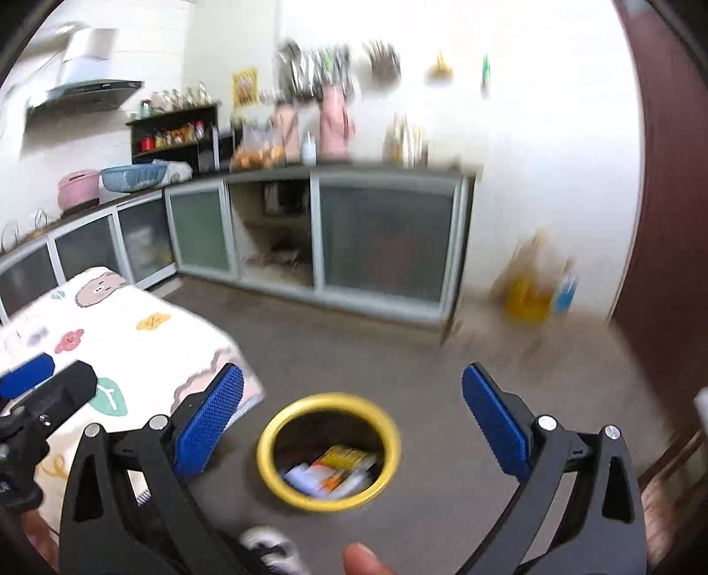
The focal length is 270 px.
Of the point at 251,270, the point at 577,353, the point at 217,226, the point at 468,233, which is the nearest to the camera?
the point at 468,233

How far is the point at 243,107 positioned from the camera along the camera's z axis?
1.565 metres

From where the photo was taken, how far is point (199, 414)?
0.075 meters

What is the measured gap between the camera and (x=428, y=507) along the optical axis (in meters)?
0.526

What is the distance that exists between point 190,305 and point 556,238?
2.257 meters

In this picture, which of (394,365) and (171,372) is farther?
(394,365)

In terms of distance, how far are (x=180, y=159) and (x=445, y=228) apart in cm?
221.6

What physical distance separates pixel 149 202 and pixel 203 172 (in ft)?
1.386

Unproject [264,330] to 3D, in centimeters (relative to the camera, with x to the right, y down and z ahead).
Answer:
(-44.5, 21.2, 129.2)

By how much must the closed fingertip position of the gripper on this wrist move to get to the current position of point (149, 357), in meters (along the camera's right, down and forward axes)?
(-0.286, 0.060, 0.160)

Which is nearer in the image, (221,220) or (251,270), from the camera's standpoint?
(221,220)

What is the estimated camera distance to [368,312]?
3.949 ft

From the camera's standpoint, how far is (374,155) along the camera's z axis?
1.452 meters

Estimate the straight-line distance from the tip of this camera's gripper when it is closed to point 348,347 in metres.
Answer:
1.077

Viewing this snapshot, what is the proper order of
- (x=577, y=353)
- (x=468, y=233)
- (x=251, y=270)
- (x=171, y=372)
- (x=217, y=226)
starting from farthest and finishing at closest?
(x=251, y=270)
(x=217, y=226)
(x=577, y=353)
(x=468, y=233)
(x=171, y=372)

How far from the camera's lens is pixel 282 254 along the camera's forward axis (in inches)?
62.77

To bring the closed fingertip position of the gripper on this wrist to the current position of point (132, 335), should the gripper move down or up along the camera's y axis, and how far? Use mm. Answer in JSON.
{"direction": "down", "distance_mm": 41}

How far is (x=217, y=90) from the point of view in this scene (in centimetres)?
155.2

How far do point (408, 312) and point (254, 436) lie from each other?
77.3 cm

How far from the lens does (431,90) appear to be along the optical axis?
3.819ft

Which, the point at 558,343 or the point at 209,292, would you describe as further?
the point at 209,292

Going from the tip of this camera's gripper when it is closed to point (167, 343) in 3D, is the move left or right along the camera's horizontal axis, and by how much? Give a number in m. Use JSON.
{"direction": "left", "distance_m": 0.275}

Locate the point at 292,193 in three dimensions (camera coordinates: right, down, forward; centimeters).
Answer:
(-35.6, -54.3, 148.4)

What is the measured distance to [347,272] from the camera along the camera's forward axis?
1.212m

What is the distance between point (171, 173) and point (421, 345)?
2.118 meters

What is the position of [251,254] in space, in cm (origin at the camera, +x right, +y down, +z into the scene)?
(-61.5, -20.1, 154.2)

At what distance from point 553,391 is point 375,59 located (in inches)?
72.94
